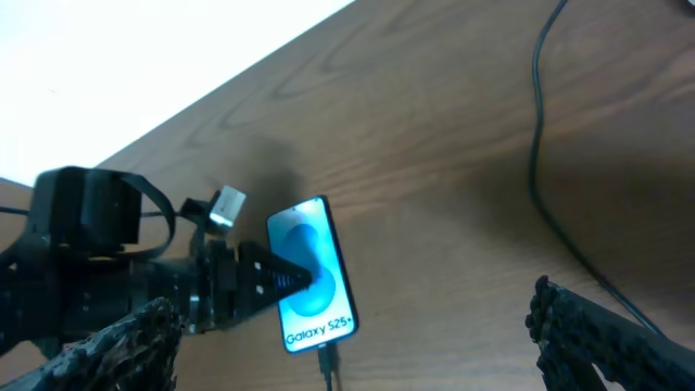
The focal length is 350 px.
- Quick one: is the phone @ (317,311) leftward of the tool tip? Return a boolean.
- True
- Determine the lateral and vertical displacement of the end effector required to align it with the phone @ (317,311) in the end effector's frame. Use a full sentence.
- The sideways and vertical offset from the gripper's axis to the phone @ (317,311) is 28 mm to the left and 183 mm down.
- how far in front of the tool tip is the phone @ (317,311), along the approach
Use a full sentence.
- To be level with the phone @ (317,311), the gripper must still advance 201 mm.
